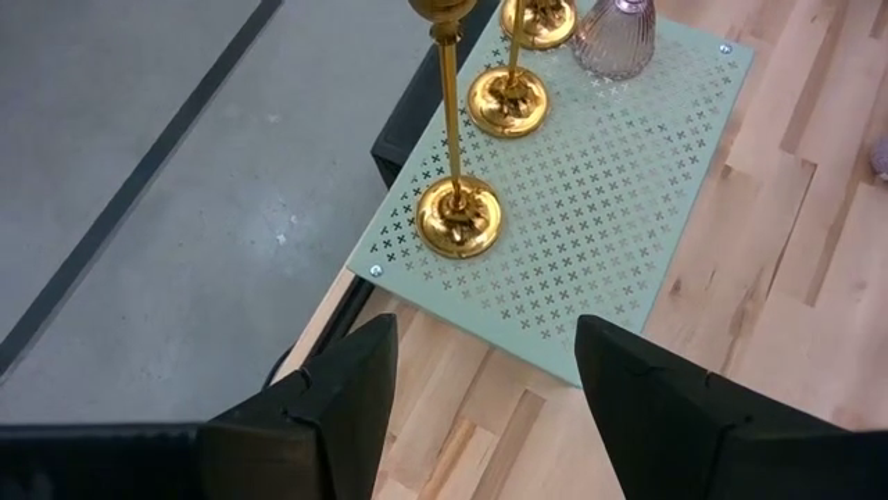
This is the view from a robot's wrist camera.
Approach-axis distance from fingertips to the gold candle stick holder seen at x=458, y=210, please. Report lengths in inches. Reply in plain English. 9.1 in along the approach axis.
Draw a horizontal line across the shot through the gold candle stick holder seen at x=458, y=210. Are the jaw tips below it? Yes.
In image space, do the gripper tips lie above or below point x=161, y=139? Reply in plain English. In the image, the gripper tips are below point x=161, y=139.
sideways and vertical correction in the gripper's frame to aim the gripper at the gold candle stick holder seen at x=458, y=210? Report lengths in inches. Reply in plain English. The gripper should go 0.1 in to the left and 1.1 in down.
